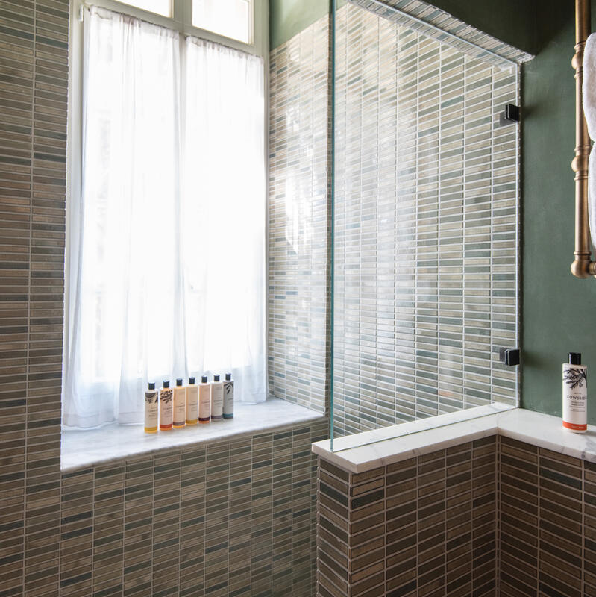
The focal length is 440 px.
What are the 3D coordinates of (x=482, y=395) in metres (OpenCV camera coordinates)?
(0.55, 0.29, 1.31)

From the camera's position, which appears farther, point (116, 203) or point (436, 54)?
point (116, 203)

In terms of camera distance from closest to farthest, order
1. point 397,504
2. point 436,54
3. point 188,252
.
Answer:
point 397,504, point 436,54, point 188,252

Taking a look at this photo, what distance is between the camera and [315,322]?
201 centimetres

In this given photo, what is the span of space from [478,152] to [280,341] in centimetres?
132

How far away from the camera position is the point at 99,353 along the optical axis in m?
1.82

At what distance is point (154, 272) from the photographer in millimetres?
1951

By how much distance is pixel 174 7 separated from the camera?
80.2 inches

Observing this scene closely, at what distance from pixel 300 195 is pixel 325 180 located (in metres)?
0.18

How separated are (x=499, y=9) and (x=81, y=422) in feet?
6.68

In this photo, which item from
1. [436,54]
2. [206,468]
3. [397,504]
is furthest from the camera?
[206,468]

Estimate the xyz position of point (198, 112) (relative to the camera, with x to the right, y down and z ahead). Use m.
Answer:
(-0.48, -0.89, 2.08)

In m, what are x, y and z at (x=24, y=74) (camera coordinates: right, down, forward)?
(-0.81, -0.67, 1.30)

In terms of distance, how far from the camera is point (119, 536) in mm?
1444

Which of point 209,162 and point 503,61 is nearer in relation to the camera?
point 503,61

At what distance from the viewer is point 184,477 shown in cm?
158

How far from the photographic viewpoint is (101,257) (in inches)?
72.1

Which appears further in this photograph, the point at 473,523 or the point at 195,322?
the point at 195,322

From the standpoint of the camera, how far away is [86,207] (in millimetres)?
1810

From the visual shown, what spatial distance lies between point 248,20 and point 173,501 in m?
2.29

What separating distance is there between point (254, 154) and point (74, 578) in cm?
190

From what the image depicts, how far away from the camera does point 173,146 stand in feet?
6.58

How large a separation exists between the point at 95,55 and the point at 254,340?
144 cm
